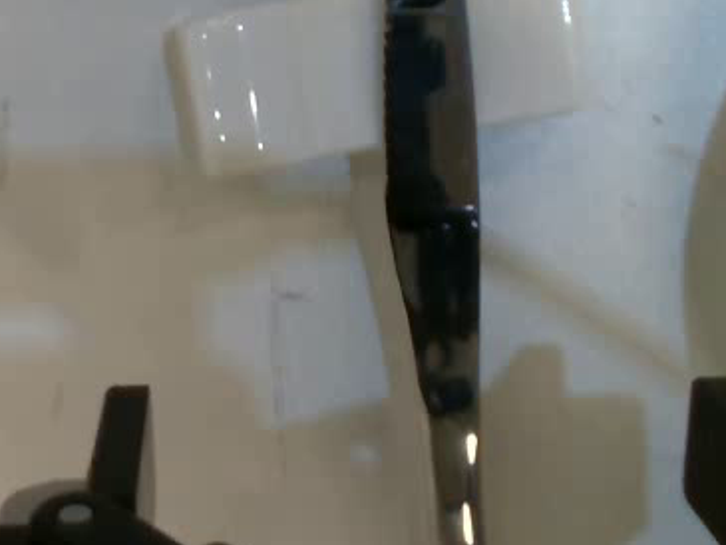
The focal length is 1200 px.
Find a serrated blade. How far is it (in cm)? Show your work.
Pixel: (432, 142)
Endpoints: (386, 193), (475, 191)
Size in the image = sqrt((475 - 386)^2 + (193 - 191)^2) = 89 px
Real size: about 1.7 cm
Distance = focal length * real size / size in the image = 1200 * 1.7 / 89 = 22.9 cm
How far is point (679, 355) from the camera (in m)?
0.243
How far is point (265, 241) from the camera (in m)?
0.249
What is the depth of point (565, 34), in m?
0.225
